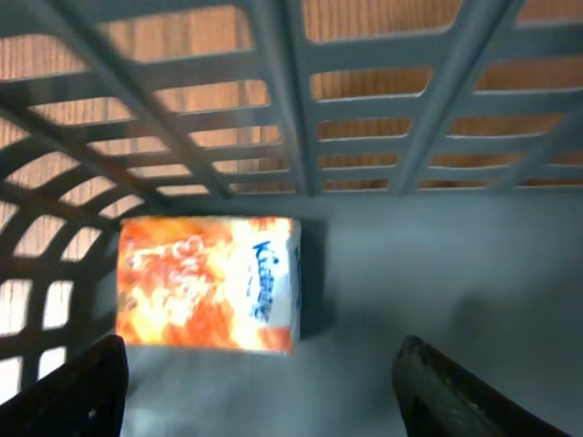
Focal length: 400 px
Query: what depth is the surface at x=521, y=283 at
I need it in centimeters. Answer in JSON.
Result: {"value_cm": 16.6}
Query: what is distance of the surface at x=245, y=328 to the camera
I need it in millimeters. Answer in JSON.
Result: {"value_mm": 141}
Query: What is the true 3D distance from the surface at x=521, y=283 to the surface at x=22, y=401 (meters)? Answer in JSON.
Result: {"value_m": 0.173}
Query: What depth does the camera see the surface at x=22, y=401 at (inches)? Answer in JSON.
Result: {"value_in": 2.4}
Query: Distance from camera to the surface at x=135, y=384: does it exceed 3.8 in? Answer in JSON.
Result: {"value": true}
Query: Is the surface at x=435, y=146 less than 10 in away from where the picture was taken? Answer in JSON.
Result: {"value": true}
